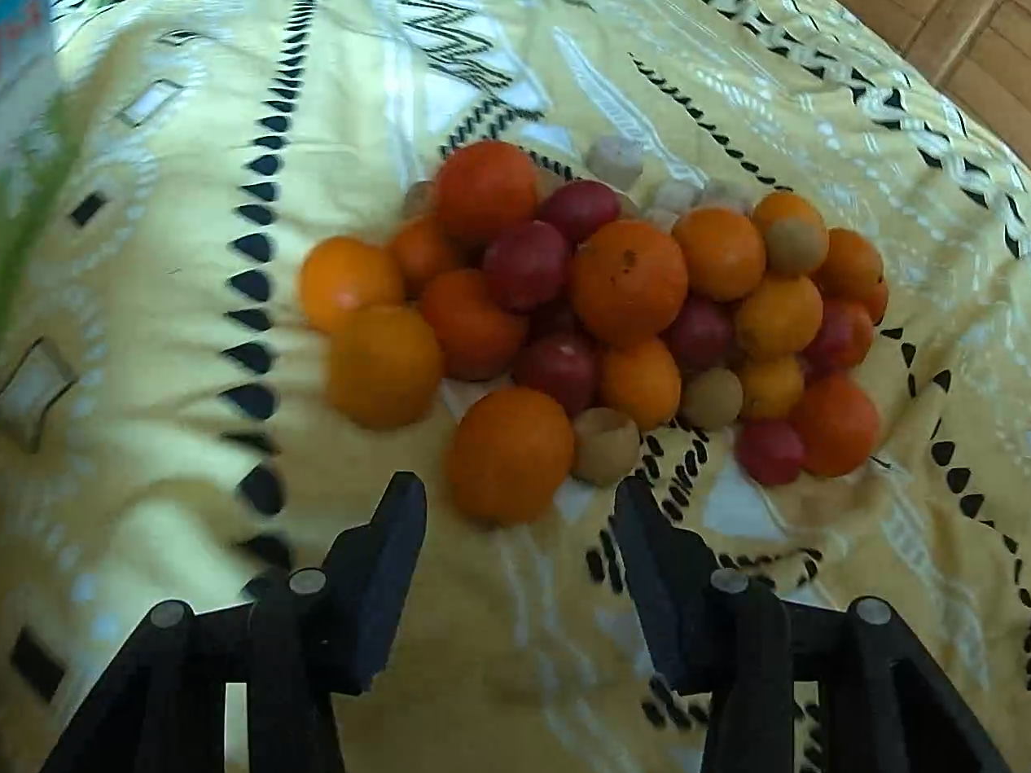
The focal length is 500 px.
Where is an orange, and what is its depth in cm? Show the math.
Position in the image: (511, 448)
Edge pixels: (478, 519), (541, 393)
Size in pixels = √((541 − 478)² + (519 − 393)²) = 141 px
True size ≈ 3.9 cm
Depth = focal length × true size / size in pixels = 500 × 3.9 / 141 = 13.8 cm
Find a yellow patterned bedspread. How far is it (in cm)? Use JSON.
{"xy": [162, 429], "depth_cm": 11.3}
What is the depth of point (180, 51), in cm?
22.2
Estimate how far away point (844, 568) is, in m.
0.148
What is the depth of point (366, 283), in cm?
15.2
